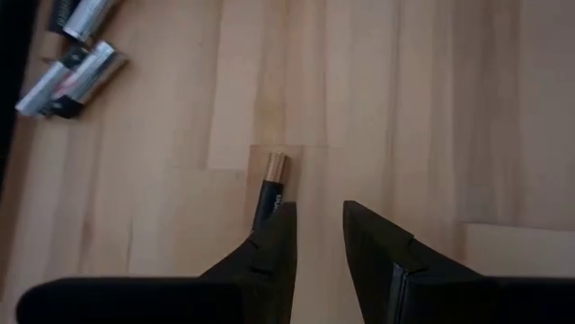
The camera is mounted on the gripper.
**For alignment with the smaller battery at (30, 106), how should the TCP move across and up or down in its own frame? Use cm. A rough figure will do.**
Left 16 cm; up 3 cm.

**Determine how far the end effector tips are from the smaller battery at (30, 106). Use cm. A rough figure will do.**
17 cm.

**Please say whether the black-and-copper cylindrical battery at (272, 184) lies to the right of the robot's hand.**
Nope.

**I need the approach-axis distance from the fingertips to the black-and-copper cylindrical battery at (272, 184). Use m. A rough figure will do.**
0.02 m.

